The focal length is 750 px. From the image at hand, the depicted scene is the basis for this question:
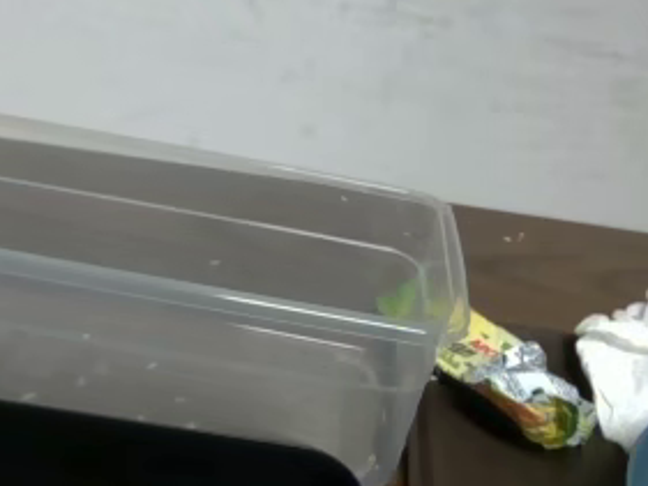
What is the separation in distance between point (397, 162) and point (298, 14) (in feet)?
0.454

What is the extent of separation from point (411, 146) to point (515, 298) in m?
0.165

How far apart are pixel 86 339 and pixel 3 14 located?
0.376 metres

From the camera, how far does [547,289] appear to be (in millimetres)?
526

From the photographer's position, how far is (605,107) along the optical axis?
598 millimetres

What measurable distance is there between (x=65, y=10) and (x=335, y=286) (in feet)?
1.043

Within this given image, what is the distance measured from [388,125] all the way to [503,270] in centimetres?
15.1

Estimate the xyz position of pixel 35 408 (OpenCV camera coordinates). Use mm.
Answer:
(-109, 63, 279)

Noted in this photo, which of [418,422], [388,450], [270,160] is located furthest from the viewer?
[270,160]

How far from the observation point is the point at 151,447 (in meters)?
0.283

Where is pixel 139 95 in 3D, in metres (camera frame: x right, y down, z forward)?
(-0.142, -0.113, 0.591)

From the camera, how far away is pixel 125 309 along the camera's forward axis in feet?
0.897

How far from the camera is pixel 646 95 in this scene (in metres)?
0.595

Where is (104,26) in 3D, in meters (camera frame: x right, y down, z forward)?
(-0.162, -0.159, 0.568)

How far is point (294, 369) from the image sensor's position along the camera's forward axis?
283 mm

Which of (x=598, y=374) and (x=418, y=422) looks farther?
(x=598, y=374)

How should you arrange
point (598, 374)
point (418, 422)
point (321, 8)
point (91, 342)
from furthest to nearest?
point (321, 8), point (598, 374), point (418, 422), point (91, 342)

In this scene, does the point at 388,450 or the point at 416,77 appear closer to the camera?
the point at 388,450

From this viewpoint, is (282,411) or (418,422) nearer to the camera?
(282,411)

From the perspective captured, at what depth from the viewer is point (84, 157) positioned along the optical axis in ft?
1.283

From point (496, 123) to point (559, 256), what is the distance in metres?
0.118

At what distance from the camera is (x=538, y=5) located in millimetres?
565

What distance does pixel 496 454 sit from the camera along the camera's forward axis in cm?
35.7
